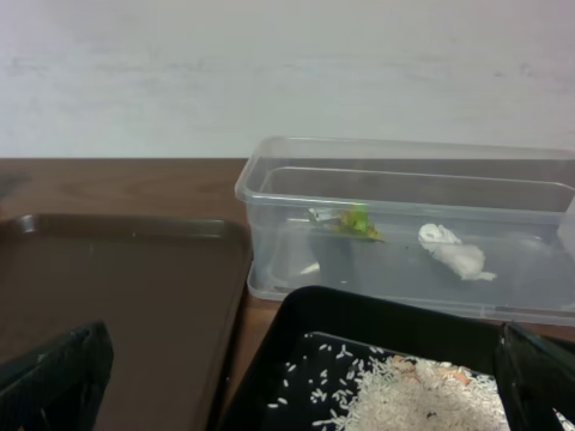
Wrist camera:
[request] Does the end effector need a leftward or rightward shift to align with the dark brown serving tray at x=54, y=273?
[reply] left
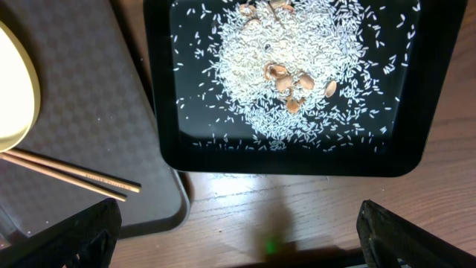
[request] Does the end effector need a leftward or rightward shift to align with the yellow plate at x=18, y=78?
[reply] left
